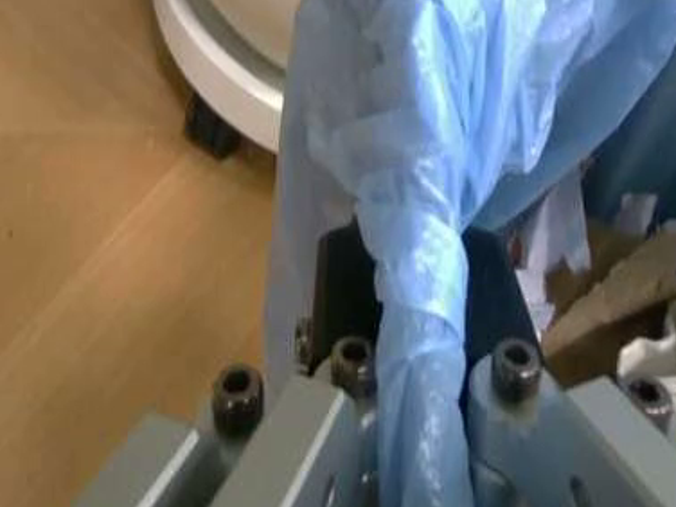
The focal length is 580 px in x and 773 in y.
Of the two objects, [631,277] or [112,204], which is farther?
[112,204]

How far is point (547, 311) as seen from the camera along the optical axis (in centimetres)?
20.4

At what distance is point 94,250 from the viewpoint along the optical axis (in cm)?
54.1

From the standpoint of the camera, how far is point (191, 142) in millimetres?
606

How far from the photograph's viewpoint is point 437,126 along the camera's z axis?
0.091 metres

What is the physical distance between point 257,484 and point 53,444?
461mm

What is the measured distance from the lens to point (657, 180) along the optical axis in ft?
0.696

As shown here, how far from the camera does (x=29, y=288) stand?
515mm

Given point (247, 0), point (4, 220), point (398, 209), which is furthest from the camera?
point (4, 220)

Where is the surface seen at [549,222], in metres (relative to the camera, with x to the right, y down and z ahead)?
(0.075, -0.009, 0.206)

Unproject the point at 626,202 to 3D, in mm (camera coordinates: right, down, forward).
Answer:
(108, -15, 215)

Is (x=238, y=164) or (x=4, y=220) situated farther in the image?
(x=238, y=164)

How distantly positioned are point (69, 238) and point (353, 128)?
50.6 cm

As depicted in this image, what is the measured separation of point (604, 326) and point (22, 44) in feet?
2.037

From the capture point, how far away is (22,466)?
18.18 inches

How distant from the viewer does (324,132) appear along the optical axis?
11.4 centimetres

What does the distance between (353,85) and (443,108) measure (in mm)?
22

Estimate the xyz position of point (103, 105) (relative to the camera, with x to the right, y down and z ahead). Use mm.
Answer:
(-241, -116, 603)

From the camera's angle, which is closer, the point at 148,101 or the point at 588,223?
the point at 588,223

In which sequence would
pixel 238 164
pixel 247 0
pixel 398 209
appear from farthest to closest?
pixel 238 164, pixel 247 0, pixel 398 209

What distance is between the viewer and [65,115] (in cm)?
58.9

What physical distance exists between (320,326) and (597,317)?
0.126 m

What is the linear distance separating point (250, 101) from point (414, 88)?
0.438m
